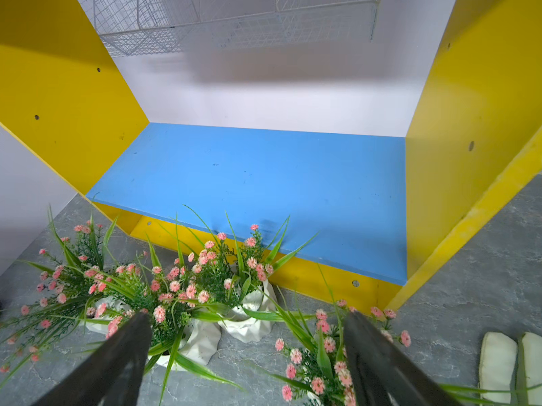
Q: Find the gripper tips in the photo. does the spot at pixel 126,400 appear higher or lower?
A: Lower.
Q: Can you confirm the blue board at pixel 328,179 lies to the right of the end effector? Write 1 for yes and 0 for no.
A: 1
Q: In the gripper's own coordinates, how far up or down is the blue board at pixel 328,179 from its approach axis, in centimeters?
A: 2.9 cm down.
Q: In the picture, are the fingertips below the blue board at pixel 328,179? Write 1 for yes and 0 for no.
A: 1.
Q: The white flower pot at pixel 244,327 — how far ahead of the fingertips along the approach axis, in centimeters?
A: 13.0 cm forward.
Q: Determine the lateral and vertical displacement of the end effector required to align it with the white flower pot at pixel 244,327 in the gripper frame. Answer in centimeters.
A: 0.2 cm left and 18.3 cm down.
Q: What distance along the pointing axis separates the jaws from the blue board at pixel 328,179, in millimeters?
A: Approx. 221 mm.
